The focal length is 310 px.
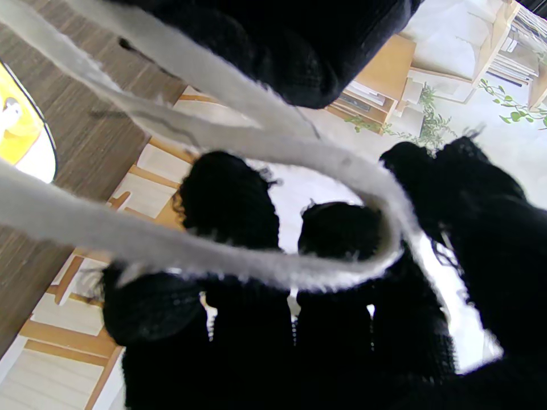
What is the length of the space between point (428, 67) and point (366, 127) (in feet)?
0.688

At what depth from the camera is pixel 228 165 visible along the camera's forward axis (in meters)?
0.083

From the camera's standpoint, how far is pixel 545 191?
0.551 m

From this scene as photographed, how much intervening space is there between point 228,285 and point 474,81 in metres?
0.726

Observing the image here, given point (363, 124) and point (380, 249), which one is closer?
point (380, 249)

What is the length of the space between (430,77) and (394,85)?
8.9cm

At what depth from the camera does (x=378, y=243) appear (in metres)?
0.086

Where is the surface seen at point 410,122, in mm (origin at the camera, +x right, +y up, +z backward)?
(260, 155, -571)

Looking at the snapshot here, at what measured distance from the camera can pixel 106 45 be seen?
11.22 inches

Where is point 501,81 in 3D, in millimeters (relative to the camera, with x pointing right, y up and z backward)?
(475, 259, -613)

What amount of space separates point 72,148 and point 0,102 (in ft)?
0.508

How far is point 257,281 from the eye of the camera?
85 millimetres

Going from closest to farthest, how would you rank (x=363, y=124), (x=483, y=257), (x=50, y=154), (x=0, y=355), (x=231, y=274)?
1. (x=483, y=257)
2. (x=231, y=274)
3. (x=50, y=154)
4. (x=0, y=355)
5. (x=363, y=124)

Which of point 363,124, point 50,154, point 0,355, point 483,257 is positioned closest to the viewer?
point 483,257

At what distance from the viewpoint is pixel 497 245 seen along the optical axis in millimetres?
58

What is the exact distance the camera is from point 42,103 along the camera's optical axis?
23.9 cm

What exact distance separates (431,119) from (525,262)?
2.005 ft

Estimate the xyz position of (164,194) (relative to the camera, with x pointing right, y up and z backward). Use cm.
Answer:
(-13.2, 1.3, -39.6)

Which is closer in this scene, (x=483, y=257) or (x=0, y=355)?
(x=483, y=257)

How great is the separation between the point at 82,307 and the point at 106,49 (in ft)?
0.833

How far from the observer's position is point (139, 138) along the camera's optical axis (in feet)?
1.337

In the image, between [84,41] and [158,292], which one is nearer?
[158,292]

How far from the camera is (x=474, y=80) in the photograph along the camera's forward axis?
608 millimetres
